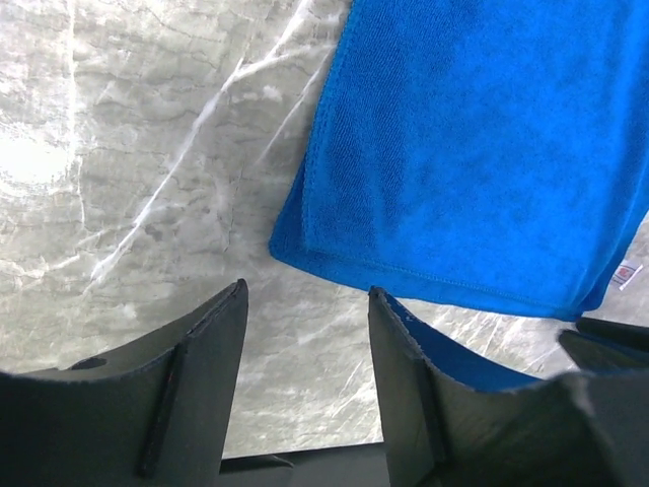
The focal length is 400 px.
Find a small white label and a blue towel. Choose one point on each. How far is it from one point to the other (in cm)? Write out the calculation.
Small white label: at (627, 271), depth ≈ 35.9 cm
Blue towel: at (474, 172), depth ≈ 22.8 cm
Difference across the image ≈ 20.2 cm
Depth difference = 35.9 - 22.8 = 13.1 cm
Total distance = √(difference across the image² + depth difference²) = √(20.2² + 13.1²) = 24.1 cm
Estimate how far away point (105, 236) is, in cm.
16.7
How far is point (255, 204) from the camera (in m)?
0.187
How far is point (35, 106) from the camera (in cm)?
13.9
